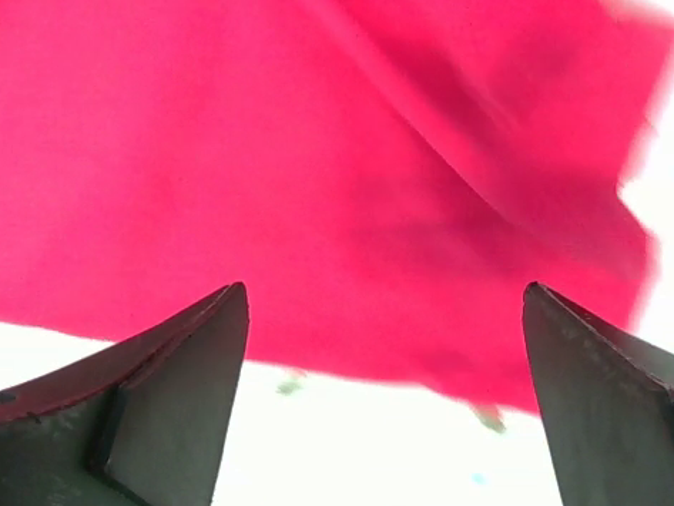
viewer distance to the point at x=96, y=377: 89mm
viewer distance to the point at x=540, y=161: 177mm
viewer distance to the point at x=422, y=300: 204mm
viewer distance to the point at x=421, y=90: 178mm
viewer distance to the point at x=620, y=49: 161mm
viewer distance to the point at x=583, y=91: 167mm
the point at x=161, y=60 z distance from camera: 193mm
